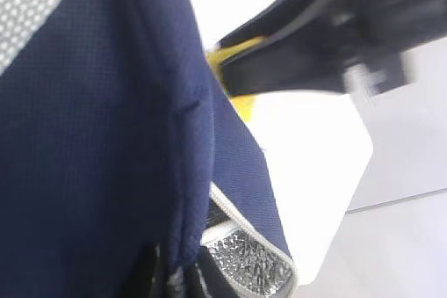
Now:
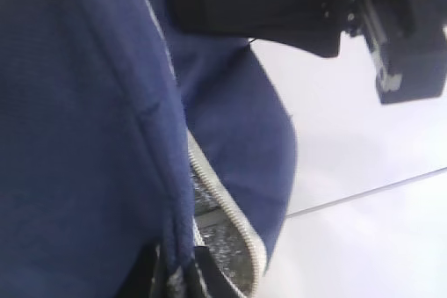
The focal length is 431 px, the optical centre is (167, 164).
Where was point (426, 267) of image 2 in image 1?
out of view
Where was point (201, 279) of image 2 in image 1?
on the gripper
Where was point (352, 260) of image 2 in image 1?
[446, 251]
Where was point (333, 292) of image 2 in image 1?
[422, 282]
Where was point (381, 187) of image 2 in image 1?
out of view
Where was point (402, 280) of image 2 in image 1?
out of view
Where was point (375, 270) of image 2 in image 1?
out of view
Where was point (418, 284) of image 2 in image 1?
out of view
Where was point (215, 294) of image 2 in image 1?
on the gripper
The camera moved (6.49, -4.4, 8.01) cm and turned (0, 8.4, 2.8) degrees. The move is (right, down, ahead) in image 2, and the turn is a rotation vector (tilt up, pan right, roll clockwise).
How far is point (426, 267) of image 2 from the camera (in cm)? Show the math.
Same point in image 1: out of view, so can't triangulate
Estimated depth ≈ 84.6 cm
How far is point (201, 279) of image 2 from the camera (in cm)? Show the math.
Same point in image 1: it moves with the camera, so can't triangulate
Estimated depth ≈ 9.6 cm
